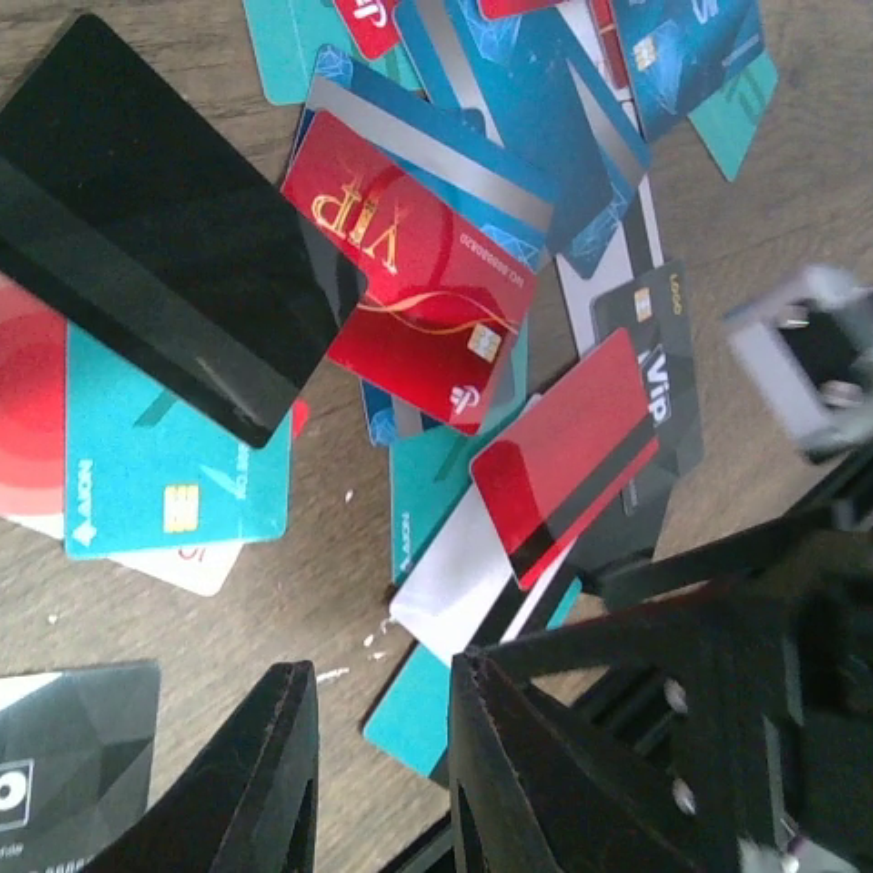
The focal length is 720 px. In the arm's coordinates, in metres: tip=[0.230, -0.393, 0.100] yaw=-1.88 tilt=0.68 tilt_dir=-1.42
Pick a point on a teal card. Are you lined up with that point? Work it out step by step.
Teal card: at (157, 477)
Spot straight below the gripper: (159, 547)
Gap right in the image ~ 0.001 m
Gap up in the image ~ 0.016 m
Image right, in the arm's axes = (cos(yaw), sin(yaw)) = (cos(-1.88), sin(-1.88)) = (-0.304, -0.953)
Image up, in the arm's axes = (-sin(yaw), cos(yaw)) = (0.953, -0.304)
Move = gap right * image right + gap up * image up = 0.001 * (-0.304, -0.953) + 0.016 * (0.953, -0.304) = (0.015, -0.006) m
Target = tip + move = (0.230, -0.393) + (0.015, -0.006) = (0.245, -0.399) m
Distance to move = sqrt(0.015**2 + (-0.006)**2) = 0.016 m
Lined up (within 0.02 m)? 0.016 < 0.02, so yes
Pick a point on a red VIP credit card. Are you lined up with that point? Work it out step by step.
Red VIP credit card: at (431, 331)
Spot straight below the gripper: (159, 547)
Gap right in the image ~ 0.080 m
Gap up in the image ~ 0.049 m
Image right, in the arm's axes = (cos(yaw), sin(yaw)) = (cos(-1.88), sin(-1.88)) = (-0.304, -0.953)
Image up, in the arm's axes = (-sin(yaw), cos(yaw)) = (0.953, -0.304)
Move = gap right * image right + gap up * image up = 0.080 * (-0.304, -0.953) + 0.049 * (0.953, -0.304) = (0.022, -0.091) m
Target = tip + move = (0.230, -0.393) + (0.022, -0.091) = (0.252, -0.484) m
Distance to move = sqrt(0.022**2 + (-0.091)**2) = 0.094 m
Lined up (within 0.02 m)? 0.094 >= 0.02, so no
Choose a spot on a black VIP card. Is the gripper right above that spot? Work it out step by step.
Black VIP card: at (650, 304)
Spot straight below the gripper: (159, 547)
Gap right in the image ~ 0.186 m
Gap up in the image ~ 0.058 m
Image right, in the arm's axes = (cos(yaw), sin(yaw)) = (cos(-1.88), sin(-1.88)) = (-0.304, -0.953)
Image up, in the arm's axes = (-sin(yaw), cos(yaw)) = (0.953, -0.304)
Move = gap right * image right + gap up * image up = 0.186 * (-0.304, -0.953) + 0.058 * (0.953, -0.304) = (-0.001, -0.195) m
Target = tip + move = (0.230, -0.393) + (-0.001, -0.195) = (0.229, -0.588) m
Distance to move = sqrt((-0.001)**2 + (-0.195)**2) = 0.195 m
Lined up (within 0.02 m)? 0.195 >= 0.02, so no
